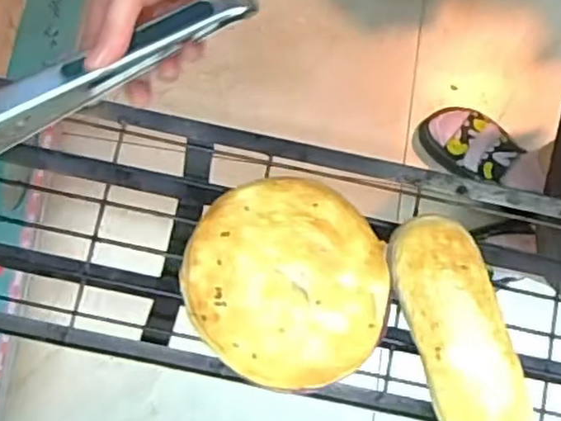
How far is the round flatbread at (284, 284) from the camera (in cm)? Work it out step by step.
Edges: (284, 176), (284, 390)
Actual span ≈ 12.1 cm
Span in the image = 390 - 176 = 214 px
Focal length ≈ 660 px
Distance from the camera = focal length × actual span / span in the image = 660 × 12.1 / 214 = 37.3 cm
